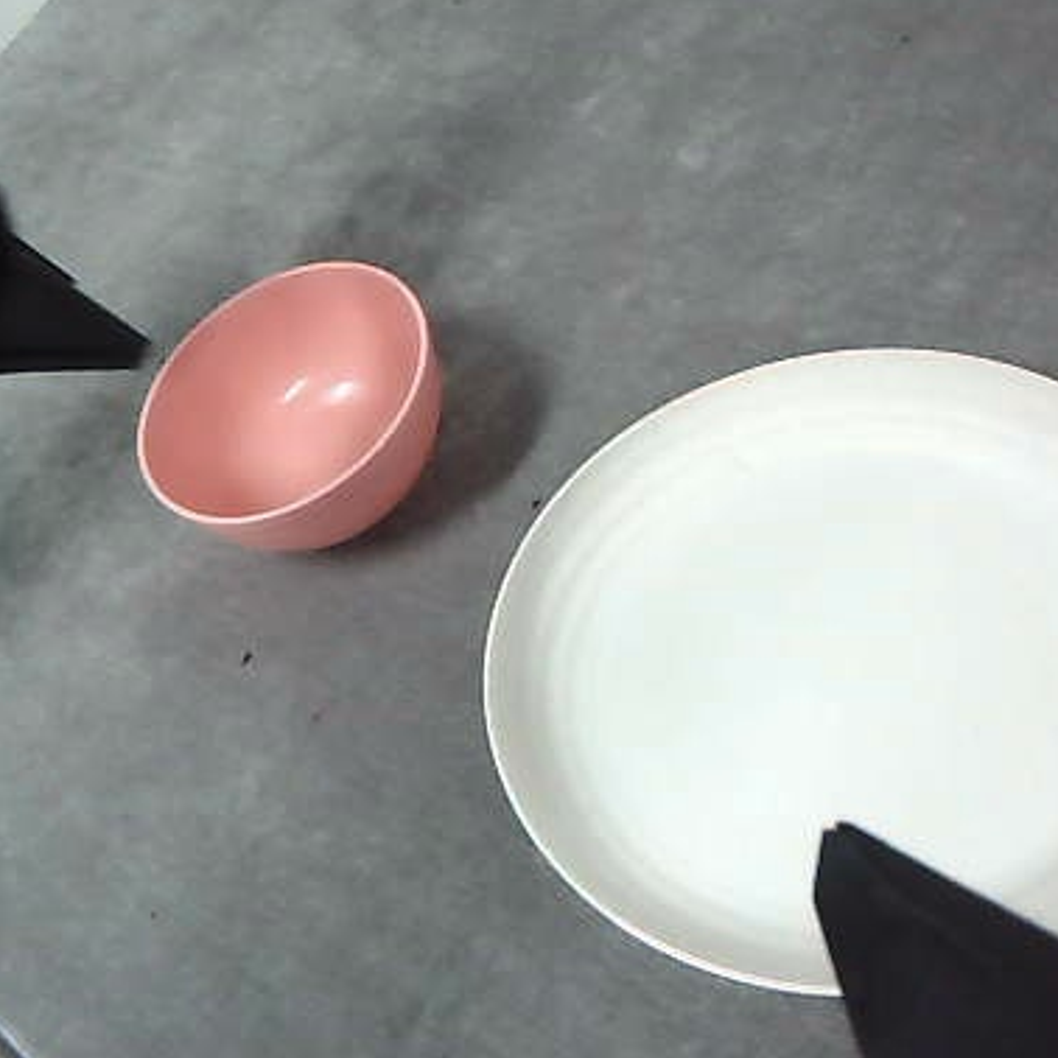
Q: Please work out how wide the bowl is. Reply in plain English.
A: The bowl: about 0.121 m.
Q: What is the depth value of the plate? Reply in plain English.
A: It's 0.371 m away.
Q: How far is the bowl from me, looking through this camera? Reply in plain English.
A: It's 0.521 m away.
